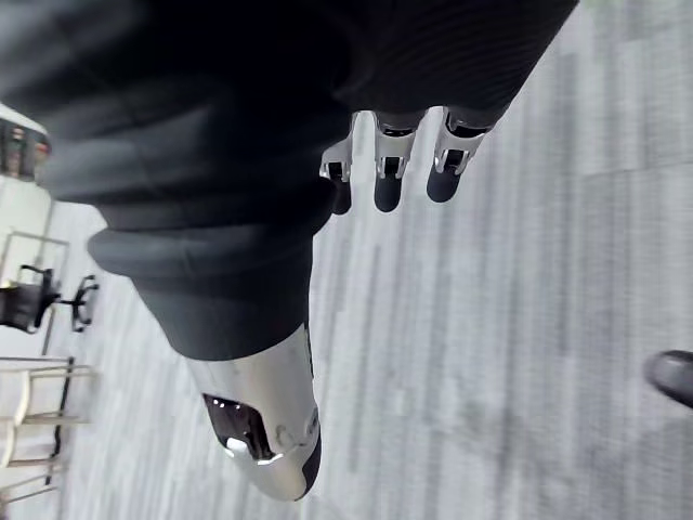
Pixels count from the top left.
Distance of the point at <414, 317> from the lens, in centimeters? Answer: 68.4 centimeters
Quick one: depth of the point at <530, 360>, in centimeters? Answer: 53.1 centimeters
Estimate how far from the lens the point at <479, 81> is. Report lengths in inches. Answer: 2.5 inches
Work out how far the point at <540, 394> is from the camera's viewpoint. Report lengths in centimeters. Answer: 51.2 centimeters
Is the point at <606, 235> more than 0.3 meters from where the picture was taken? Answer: yes
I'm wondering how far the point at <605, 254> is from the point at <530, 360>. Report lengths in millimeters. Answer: 199 millimeters
